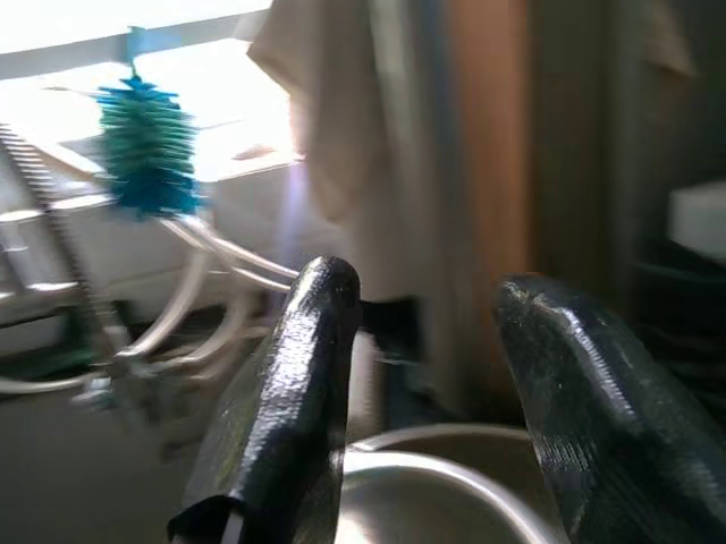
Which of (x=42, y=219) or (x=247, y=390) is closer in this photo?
(x=247, y=390)

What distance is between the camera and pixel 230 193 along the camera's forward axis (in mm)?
408

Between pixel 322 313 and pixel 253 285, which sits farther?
pixel 253 285

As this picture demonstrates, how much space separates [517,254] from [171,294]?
325mm

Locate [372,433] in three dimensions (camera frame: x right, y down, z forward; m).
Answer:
(0.003, 0.087, 0.240)

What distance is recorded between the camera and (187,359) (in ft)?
1.004

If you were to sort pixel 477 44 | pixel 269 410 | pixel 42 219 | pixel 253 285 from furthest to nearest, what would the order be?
pixel 253 285
pixel 42 219
pixel 477 44
pixel 269 410

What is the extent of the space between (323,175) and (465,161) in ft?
0.413

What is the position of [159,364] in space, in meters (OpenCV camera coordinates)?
(-0.135, 0.062, 0.296)

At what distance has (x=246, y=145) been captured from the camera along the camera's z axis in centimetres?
42.4

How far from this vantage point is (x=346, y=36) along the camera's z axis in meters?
0.278

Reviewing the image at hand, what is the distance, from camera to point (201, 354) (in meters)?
0.311

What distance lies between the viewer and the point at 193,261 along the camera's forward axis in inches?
16.21

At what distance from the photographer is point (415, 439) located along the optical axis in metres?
0.211

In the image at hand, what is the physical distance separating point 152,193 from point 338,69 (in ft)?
0.456

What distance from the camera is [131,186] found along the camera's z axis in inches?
10.78

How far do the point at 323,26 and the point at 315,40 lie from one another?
10 millimetres

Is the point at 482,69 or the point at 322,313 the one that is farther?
the point at 482,69

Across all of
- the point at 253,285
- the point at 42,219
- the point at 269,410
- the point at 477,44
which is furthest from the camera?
the point at 253,285

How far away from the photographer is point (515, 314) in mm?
87

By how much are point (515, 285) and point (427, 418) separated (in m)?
0.176

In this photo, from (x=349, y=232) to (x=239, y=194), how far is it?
5.21 inches

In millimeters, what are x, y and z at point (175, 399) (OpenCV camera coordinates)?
(-128, 87, 303)
